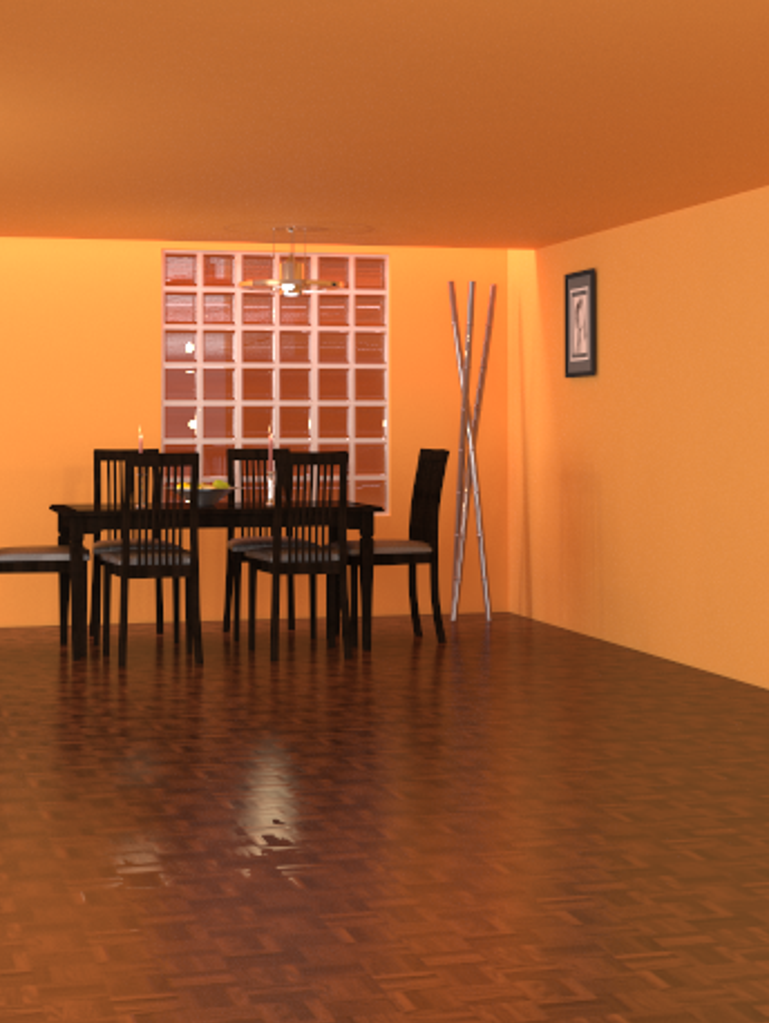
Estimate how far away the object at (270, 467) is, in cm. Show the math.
Edge pixels: (270, 425), (271, 505)
Physical size ≈ 32.8 cm
Size in pixels = √((271 - 270)² + (505 - 425)²) = 80 px
Focal length ≈ 1980 px
Depth = focal length · physical size / size in pixels = 1980 · 32.8 / 80 = 811.8 cm
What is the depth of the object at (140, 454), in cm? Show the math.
Edge pixels: (140, 423), (140, 507)
Physical size ≈ 33.4 cm
Size in pixels = 507 - 423 = 84 px
Depth = focal length · physical size / size in pixels = 1980 · 33.4 / 84 = 787.3 cm
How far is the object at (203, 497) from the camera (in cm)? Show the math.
Edge pixels: (166, 492), (249, 506)
Physical size ≈ 34.3 cm
Size in pixels = √((249 - 166)² + (506 - 492)²) = 84 px
Depth = focal length · physical size / size in pixels = 1980 · 34.3 / 84 = 808.5 cm
